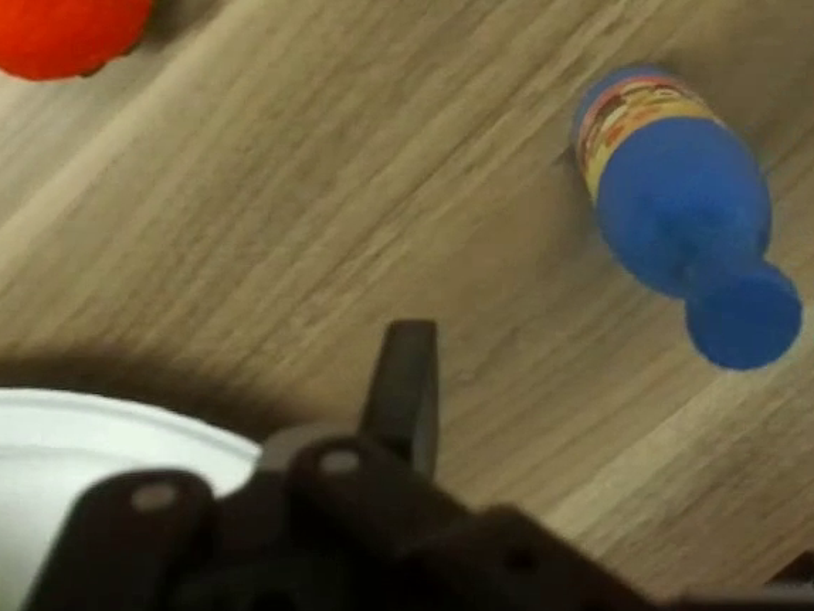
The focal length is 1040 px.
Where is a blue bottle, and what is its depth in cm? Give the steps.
Location: (671, 176)
Edges: (615, 252), (765, 184)
Apparent size = √((765 − 615)² + (252 − 184)²) = 165 px
Physical size ≈ 3.0 cm
Distance = focal length × physical size / apparent size = 1040 × 3.0 / 165 = 18.9 cm
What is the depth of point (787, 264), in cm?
27.3
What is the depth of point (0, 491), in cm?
28.1
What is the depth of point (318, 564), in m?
0.11
